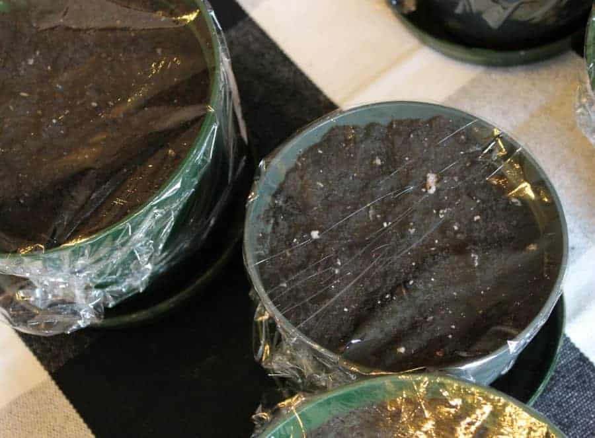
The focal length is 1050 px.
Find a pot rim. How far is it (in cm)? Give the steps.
Location: (338, 357)
Edge pixels: (245, 222), (565, 272)
Size in pixels = sqrt((565 - 245)^2 + (272 - 222)^2) = 324 px
True size: about 14.2 cm
Distance from the camera = focal length * true size / size in pixels = 1050 * 14.2 / 324 = 46.0 cm
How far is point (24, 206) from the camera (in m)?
0.495
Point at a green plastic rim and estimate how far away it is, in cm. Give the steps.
Location: (365, 117)
Edge pixels: (270, 162), (547, 315)
Size in pixels = sqrt((547 - 270)^2 + (315 - 162)^2) = 316 px
True size: about 15.0 cm
Distance from the camera = focal length * true size / size in pixels = 1050 * 15.0 / 316 = 49.8 cm
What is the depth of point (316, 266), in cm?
48.7
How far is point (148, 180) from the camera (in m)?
0.489
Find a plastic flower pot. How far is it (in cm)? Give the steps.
Location: (334, 363)
Edge pixels: (257, 300), (556, 194)
Size in pixels = sqrt((556 - 257)^2 + (300 - 194)^2) = 317 px
True size: about 14.6 cm
Distance from the camera = focal length * true size / size in pixels = 1050 * 14.6 / 317 = 48.4 cm
